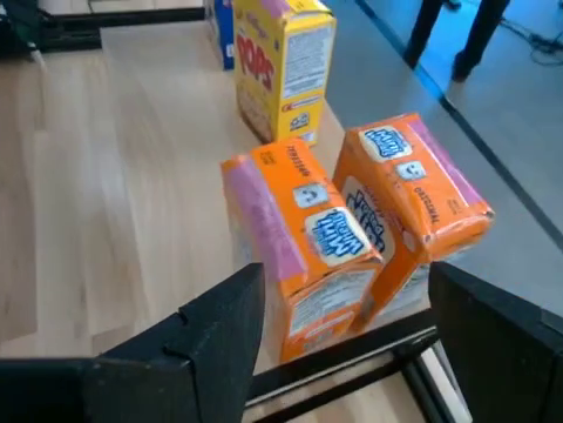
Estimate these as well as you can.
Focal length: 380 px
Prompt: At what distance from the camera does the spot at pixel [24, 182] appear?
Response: 47.6 cm

